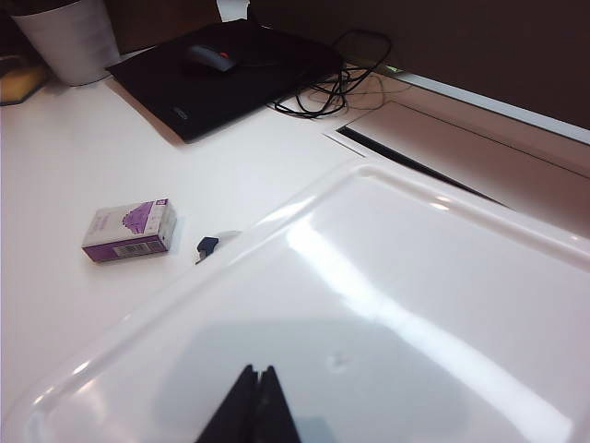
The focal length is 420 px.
**Question:** How much farther from the viewer is the surface at (373, 161) than the surface at (158, 389)? (Unit: inches)
**Answer:** 6

**Question:** Which one is closer to the lens, the surface at (94, 60) or the surface at (441, 198), in this image?
**Answer:** surface at (441, 198)

**Question:** If I'm looking through this camera, how far away is the surface at (564, 403)? (Unit: inches)
**Answer:** 9

**Question:** What's the range from the camera to the surface at (429, 234)? (Unit: inches)
**Answer:** 14

